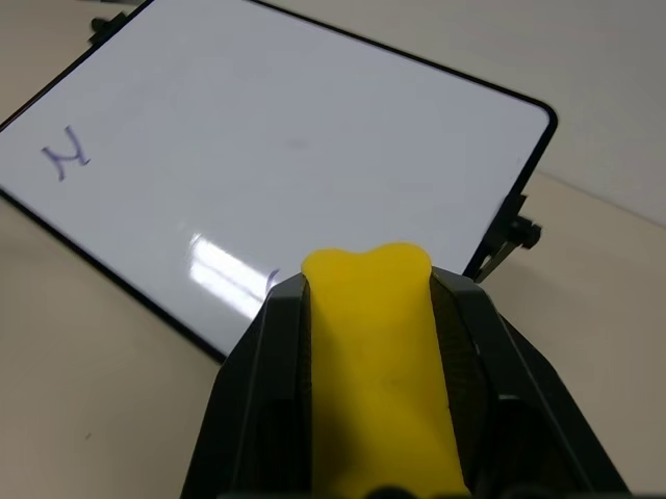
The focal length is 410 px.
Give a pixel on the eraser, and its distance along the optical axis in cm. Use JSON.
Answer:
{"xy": [376, 353], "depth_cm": 8.7}

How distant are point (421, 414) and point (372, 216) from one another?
0.136m

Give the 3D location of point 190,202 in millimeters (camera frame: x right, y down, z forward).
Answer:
(-73, -25, 219)

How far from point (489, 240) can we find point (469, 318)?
5.26 inches

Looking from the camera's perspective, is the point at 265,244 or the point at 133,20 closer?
the point at 265,244

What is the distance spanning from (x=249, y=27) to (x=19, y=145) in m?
0.162

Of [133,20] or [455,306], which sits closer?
[455,306]

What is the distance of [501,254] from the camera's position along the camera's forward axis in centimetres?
21.6

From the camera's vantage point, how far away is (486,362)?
6.4 cm

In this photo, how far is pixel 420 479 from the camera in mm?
74

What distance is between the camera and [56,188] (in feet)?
0.757

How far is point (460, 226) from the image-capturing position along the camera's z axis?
200 mm

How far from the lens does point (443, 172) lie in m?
0.214

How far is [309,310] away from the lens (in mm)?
91

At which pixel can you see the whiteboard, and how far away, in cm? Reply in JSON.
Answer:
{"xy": [280, 136], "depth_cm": 23.3}

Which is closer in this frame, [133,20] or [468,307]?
[468,307]

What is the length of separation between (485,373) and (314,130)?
0.193m

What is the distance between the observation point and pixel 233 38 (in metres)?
0.269

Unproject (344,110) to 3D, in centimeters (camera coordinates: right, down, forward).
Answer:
(1.0, -8.0, 23.6)
